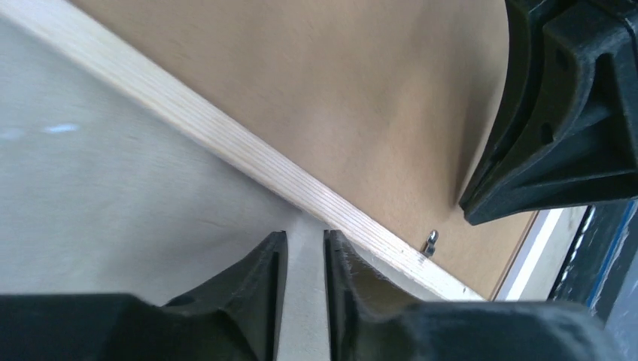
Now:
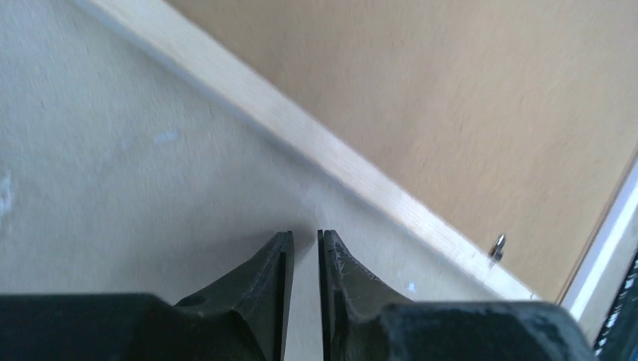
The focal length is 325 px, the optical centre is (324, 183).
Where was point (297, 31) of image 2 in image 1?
[208, 25]
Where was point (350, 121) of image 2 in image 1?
[269, 116]
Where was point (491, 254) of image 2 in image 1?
[423, 249]
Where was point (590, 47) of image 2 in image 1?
hidden
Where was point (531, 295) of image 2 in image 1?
[465, 287]
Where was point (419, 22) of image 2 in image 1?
[341, 20]
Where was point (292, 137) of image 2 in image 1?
[201, 131]
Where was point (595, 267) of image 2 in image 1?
[527, 260]
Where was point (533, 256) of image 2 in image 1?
[467, 250]
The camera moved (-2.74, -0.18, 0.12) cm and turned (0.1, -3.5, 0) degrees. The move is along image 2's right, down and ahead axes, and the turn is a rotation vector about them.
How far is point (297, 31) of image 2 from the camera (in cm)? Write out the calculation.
In image 1: (208, 25)
Lens distortion: small
Corrected for the turn = (208, 25) rotated by (-0.1, 3.5, 0) degrees = (230, 29)
Disparity in x = 230 - 297 = -67 px
Pixels from centre = 230 - 324 = -94 px
Depth = (focal length * move right - pixels from centre * move ahead) / disparity = (325 * (-2.74) - (-94) * 0.12) / (-67) = (-890.5 - (-11.28)) / (-67) = -879.22 / (-67) = 13.1 cm
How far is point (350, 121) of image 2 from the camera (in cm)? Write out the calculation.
In image 1: (269, 116)
Lens distortion: small
Corrected for the turn = (269, 116) rotated by (-0.1, 3.5, 0) degrees = (289, 117)
Disparity in x = 289 - 350 = -61 px
Pixels from centre = 289 - 324 = -35 px
Depth = (focal length * move right - pixels from centre * move ahead) / disparity = (325 * (-2.74) - (-35) * 0.12) / (-61) = (-890.5 - (-4.2)) / (-61) = -886.3 / (-61) = 14.5 cm
